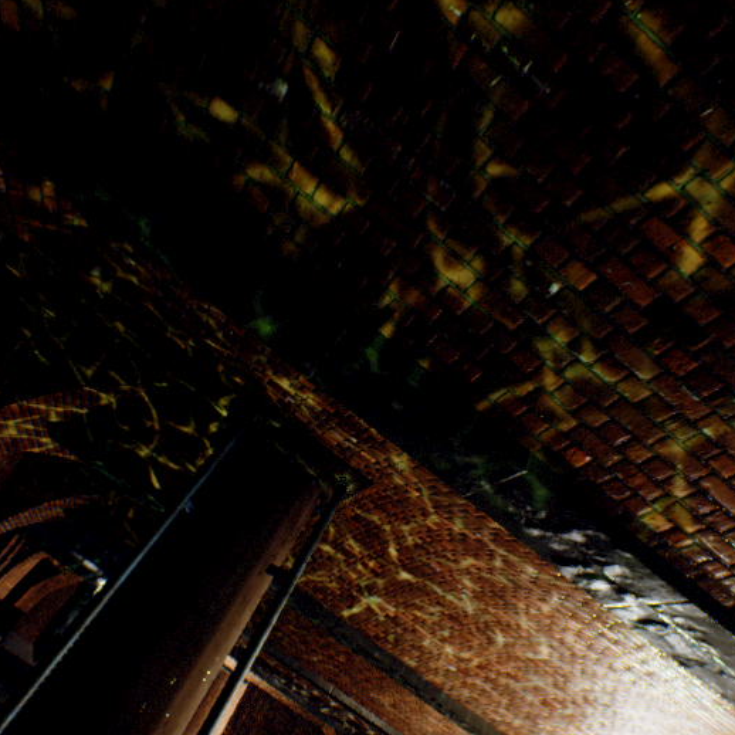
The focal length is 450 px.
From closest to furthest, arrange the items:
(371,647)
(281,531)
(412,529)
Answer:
(281,531) < (412,529) < (371,647)

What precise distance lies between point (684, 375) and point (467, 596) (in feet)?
12.7

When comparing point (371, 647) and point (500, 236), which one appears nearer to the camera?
point (500, 236)

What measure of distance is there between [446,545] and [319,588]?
2.71 metres

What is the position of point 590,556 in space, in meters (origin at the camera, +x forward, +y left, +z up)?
(2.78, -1.35, -1.15)

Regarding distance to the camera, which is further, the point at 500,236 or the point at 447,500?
the point at 447,500

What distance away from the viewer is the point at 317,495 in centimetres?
432

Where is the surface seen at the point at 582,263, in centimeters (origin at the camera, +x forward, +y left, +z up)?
(201, -94, 45)

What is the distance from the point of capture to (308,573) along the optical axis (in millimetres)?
6157

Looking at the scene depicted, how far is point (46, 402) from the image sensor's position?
5432mm

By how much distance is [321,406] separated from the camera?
136 inches

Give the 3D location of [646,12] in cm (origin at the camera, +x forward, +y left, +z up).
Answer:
(151, -90, 115)

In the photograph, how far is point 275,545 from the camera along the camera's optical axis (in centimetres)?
380

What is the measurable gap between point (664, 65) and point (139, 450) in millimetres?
6200

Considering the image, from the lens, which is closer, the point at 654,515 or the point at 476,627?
the point at 654,515

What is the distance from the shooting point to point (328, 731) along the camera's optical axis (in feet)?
59.1

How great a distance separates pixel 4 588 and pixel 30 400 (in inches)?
551

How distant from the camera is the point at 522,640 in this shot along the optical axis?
5.17 meters

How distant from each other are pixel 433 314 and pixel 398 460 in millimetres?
1490

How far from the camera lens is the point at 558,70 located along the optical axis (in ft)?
5.49

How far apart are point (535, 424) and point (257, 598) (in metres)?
2.67

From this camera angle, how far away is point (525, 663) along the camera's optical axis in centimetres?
554

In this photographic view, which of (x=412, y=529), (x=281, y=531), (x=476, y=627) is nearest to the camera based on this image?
(x=281, y=531)
